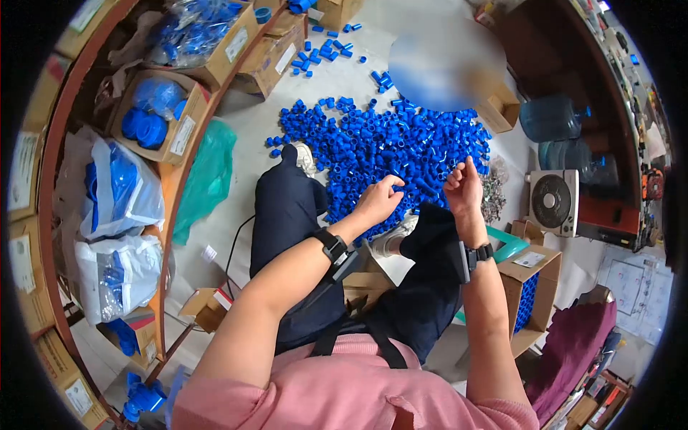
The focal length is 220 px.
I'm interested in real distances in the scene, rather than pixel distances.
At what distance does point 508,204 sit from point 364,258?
2.779 feet

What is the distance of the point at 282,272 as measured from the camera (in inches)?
11.40

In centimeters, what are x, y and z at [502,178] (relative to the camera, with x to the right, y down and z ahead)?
(80.6, -20.3, 92.9)

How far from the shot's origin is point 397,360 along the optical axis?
0.30 metres

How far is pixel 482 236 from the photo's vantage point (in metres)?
0.33

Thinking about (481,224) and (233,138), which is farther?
(233,138)

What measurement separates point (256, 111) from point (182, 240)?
0.58 meters

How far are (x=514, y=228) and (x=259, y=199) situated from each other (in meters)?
1.22

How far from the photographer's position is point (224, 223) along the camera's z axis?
79.0 centimetres

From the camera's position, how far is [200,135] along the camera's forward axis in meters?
0.45

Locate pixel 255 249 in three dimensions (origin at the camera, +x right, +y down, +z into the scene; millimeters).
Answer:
(-155, 56, 352)

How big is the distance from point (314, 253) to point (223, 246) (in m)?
0.67

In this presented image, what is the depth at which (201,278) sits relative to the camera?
0.78 m

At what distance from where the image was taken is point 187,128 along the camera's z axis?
39.6cm

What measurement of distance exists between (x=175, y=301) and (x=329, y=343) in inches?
36.41

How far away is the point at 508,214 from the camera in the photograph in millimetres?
979

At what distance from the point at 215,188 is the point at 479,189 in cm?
85.2

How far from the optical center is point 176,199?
454 millimetres

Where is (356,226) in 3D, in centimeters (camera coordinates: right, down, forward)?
(1.5, 1.6, 36.3)
